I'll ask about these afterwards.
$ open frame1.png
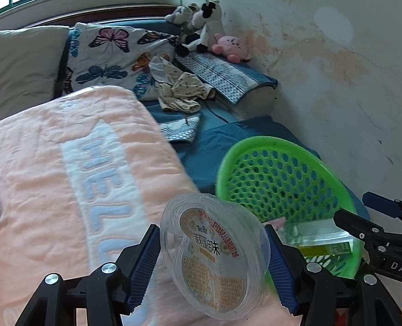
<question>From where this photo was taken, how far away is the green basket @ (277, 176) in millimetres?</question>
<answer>~394 millimeters</answer>
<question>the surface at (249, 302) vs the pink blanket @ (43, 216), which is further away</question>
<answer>the pink blanket @ (43, 216)</answer>
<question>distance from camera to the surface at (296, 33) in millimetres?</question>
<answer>~739 millimeters</answer>
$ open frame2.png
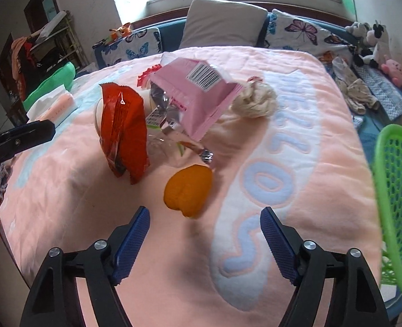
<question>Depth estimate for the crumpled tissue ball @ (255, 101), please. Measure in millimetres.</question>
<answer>~204 millimeters</answer>
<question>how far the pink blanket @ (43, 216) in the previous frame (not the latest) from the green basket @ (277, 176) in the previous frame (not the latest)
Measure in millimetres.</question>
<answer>~404 millimeters</answer>
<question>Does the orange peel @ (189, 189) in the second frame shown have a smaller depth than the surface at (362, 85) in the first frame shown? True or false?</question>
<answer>true</answer>
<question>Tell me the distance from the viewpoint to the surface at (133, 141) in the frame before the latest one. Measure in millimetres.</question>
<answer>~302 millimeters</answer>
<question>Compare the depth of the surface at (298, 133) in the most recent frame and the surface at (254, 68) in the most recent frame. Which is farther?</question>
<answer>the surface at (254, 68) in the most recent frame</answer>
